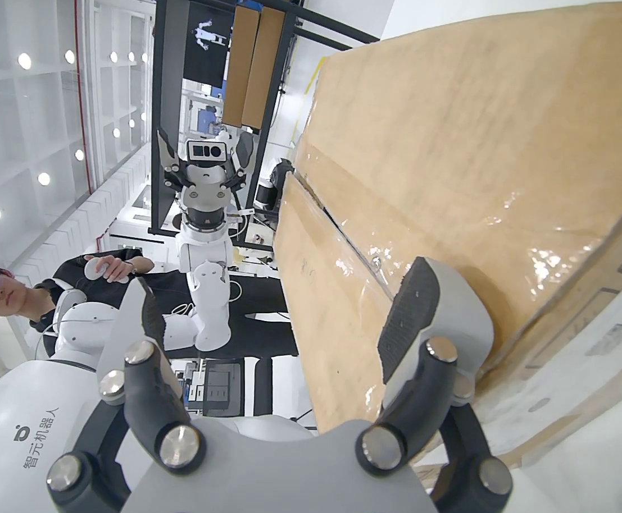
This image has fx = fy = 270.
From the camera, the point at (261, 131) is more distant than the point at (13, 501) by 58.8 cm.
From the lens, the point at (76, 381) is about 37.9 cm away.
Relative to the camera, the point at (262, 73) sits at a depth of 77.1 cm.
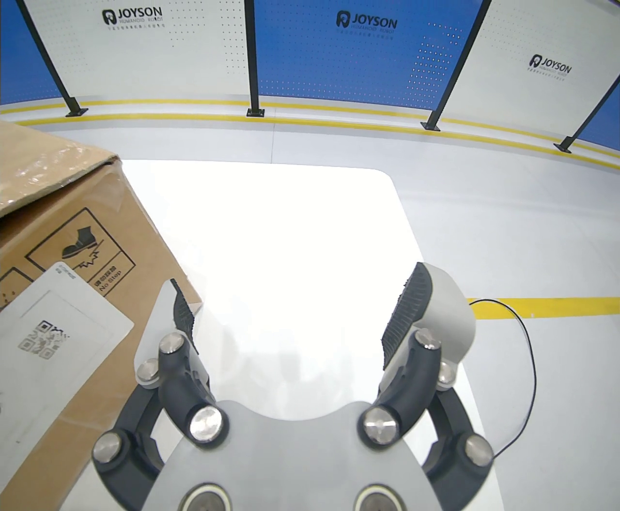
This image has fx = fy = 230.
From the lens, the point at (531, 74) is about 163.5 cm away.
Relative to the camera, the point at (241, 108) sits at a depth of 186.2 cm.
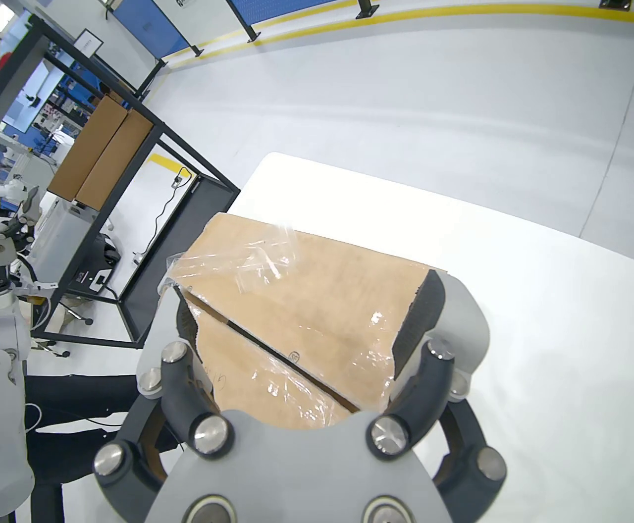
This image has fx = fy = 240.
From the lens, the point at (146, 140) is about 69.3 cm away.
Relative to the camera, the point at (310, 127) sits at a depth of 150.7 cm.
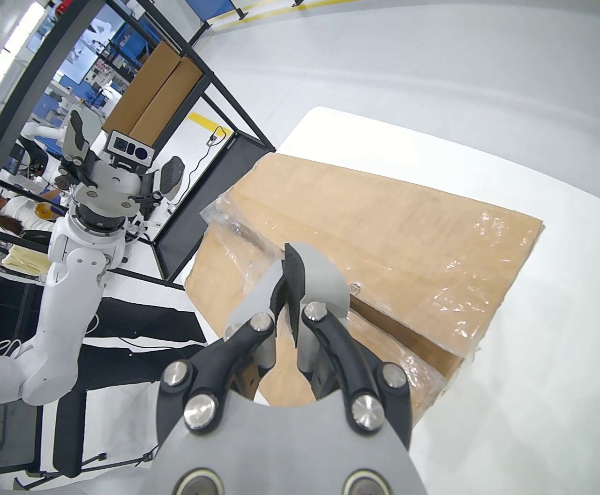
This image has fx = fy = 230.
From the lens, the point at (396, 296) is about 17.5 cm away.
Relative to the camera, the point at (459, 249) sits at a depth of 16.8 cm.
